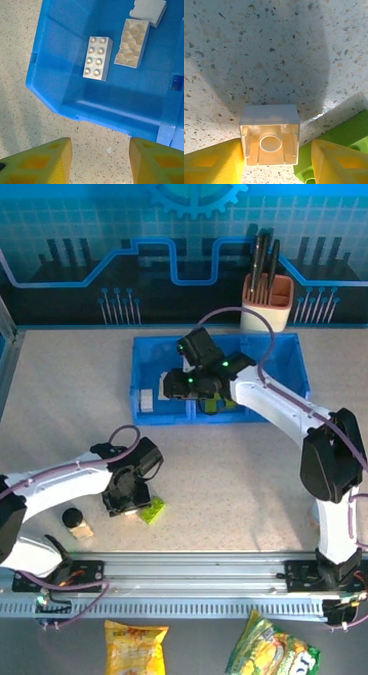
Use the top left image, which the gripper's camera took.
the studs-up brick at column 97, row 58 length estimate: 6.3 cm.
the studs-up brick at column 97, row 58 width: 3.6 cm.
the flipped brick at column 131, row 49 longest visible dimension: 6.4 cm.
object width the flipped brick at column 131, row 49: 3.3 cm.
